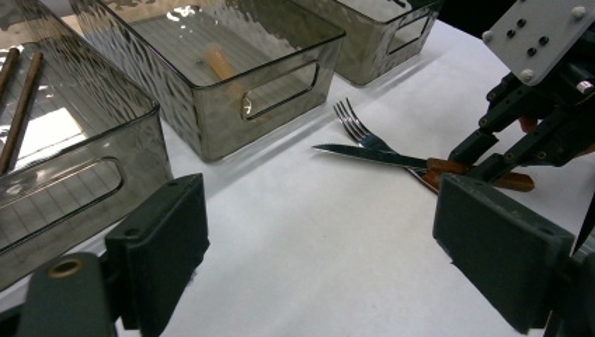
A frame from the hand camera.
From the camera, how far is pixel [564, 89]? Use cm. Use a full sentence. Pixel [564, 89] appears at a camera distance of 19.5 cm.
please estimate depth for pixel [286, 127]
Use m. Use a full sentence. Along the camera's viewing axis, pixel [286, 127] is 0.293 m out.
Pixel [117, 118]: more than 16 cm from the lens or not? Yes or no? Yes
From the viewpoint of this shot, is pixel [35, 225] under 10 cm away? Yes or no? No
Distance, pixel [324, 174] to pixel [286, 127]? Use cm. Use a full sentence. Pixel [324, 174] and pixel [286, 127] are 6.5 cm apart.
